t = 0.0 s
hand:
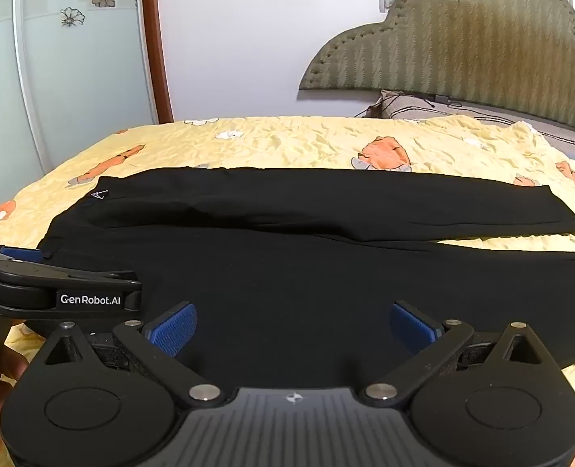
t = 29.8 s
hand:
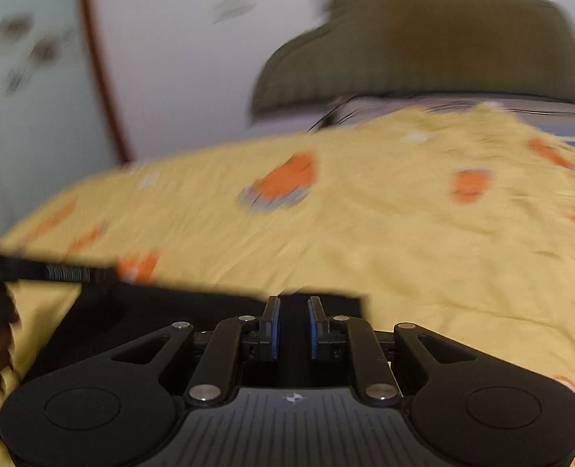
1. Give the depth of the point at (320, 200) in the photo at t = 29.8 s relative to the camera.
It's roughly 37.8 cm from the lens.
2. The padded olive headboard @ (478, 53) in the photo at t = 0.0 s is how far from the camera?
Close to 98.5 cm.
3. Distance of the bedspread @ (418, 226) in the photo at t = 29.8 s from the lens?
I'd say 29.1 cm.
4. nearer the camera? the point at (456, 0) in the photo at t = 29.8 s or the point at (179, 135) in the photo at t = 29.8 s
the point at (456, 0) in the photo at t = 29.8 s
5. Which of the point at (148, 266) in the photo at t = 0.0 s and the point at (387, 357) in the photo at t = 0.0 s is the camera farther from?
I'd go with the point at (148, 266) in the photo at t = 0.0 s.
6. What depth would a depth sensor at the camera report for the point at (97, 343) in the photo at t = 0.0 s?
Maybe 7.6 cm.
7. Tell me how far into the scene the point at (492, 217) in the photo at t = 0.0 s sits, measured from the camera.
Approximately 30.5 cm.
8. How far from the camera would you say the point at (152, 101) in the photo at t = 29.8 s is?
It's roughly 132.1 cm from the lens.
